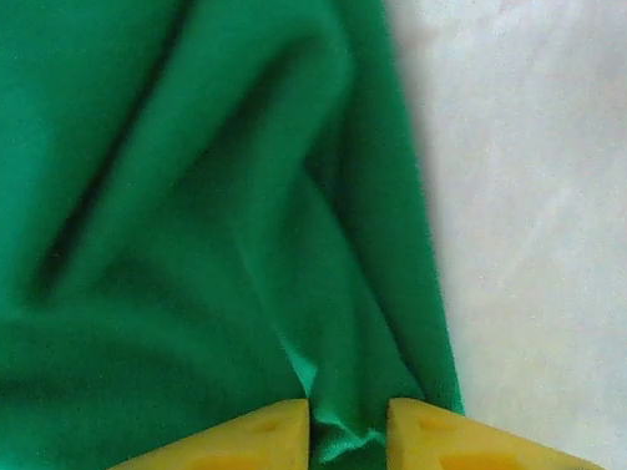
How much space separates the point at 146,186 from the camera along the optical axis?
0.085m

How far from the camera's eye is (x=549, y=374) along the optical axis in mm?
83

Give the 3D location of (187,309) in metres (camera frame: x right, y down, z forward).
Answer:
(-0.023, 0.014, 0.092)

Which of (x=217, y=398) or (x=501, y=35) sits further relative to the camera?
(x=217, y=398)

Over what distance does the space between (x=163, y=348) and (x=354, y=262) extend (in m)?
0.040

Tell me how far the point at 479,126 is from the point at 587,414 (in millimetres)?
54

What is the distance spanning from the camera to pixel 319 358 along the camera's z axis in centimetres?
8.7

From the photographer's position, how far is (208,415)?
9.5cm

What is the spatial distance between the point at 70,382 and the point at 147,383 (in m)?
0.016

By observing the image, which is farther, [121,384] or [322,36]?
[121,384]

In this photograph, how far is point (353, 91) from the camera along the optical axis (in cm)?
8.0

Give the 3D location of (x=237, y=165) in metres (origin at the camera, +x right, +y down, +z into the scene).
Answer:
(-0.013, -0.012, 0.083)

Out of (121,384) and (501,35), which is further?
(121,384)

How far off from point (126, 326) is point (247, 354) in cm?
2.4

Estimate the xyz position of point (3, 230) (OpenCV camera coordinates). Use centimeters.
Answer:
(-5.5, -0.1, 9.0)

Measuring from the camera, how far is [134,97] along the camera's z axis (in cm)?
8.3

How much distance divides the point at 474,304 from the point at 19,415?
0.092m

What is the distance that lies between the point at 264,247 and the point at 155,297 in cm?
2.4

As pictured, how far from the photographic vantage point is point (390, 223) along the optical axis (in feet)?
0.274

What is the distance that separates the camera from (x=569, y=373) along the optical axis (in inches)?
3.22

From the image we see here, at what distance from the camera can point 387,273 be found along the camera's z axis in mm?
86
